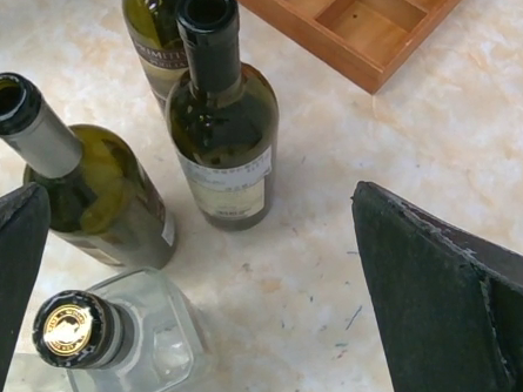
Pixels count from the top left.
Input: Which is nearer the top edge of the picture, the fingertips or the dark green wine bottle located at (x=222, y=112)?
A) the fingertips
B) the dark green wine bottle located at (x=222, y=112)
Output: B)
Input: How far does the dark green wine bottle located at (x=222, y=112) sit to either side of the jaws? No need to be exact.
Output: Right: 9 mm.
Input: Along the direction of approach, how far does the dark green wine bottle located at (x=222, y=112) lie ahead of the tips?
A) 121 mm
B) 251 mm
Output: A)
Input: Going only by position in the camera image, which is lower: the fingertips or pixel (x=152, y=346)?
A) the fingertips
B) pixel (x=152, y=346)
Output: B)
